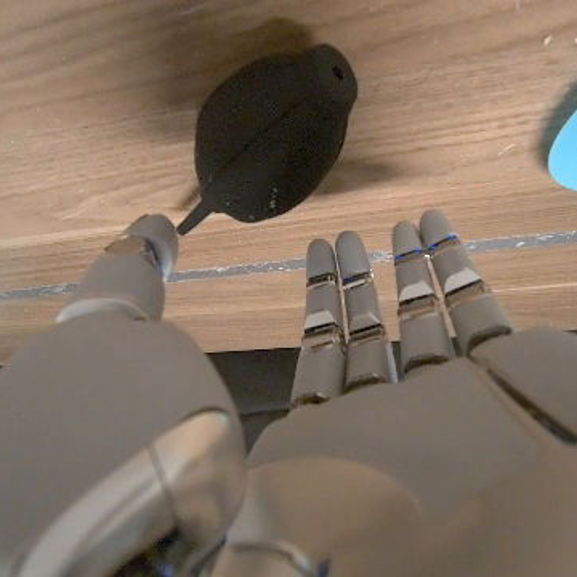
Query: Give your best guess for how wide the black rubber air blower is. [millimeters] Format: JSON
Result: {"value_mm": 56}
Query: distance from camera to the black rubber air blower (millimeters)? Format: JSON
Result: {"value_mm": 121}
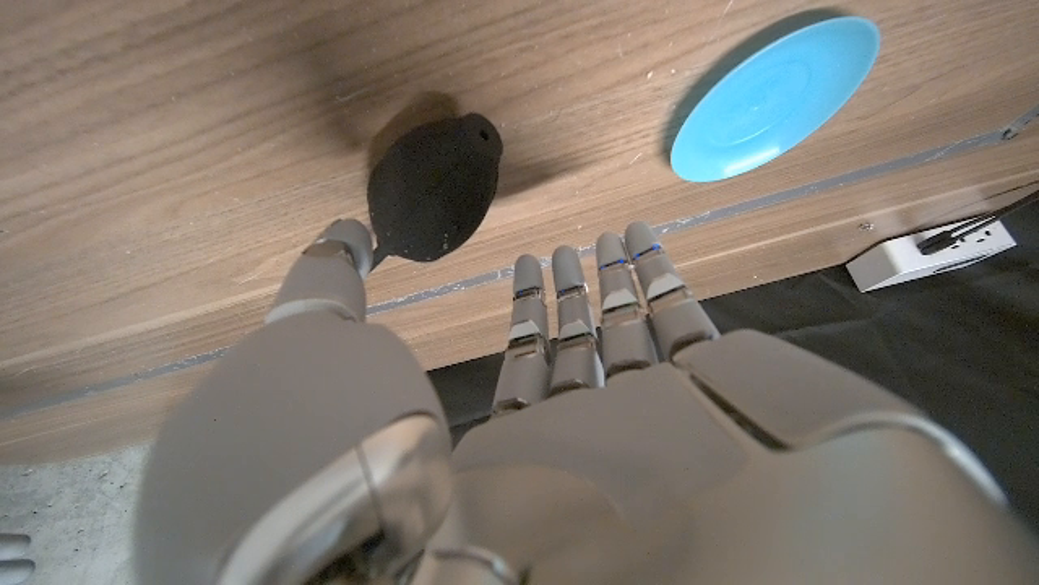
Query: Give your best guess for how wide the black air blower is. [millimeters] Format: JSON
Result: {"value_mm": 58}
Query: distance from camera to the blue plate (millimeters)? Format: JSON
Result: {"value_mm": 196}
